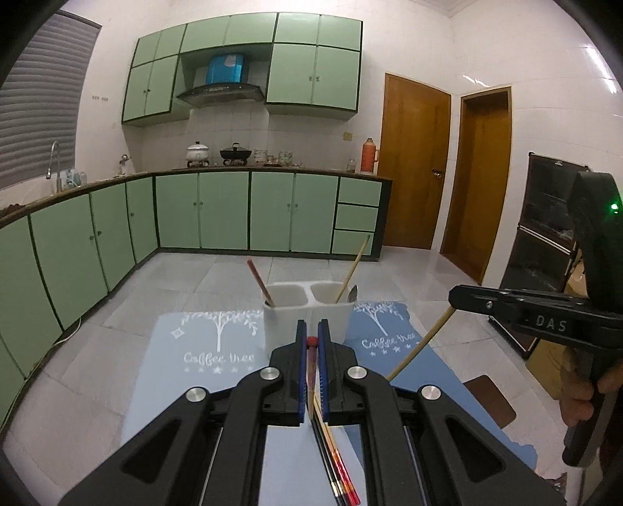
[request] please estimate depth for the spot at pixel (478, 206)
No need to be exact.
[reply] 82in.
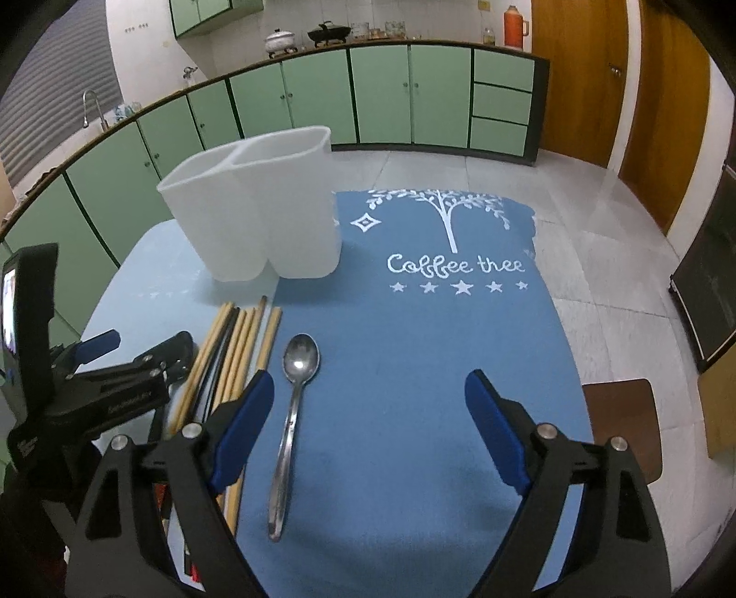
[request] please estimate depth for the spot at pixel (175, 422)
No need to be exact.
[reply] 7in.
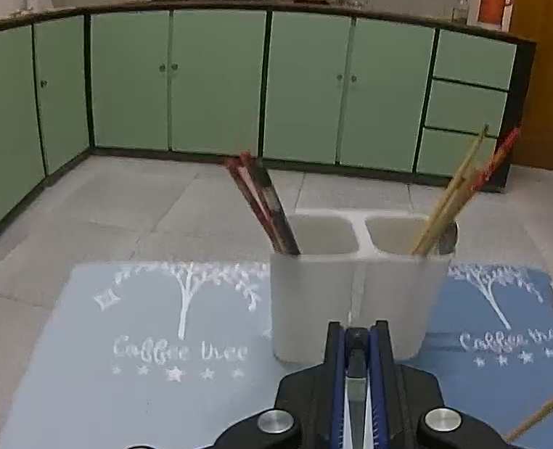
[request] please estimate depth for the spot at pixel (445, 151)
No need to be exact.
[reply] 76in.
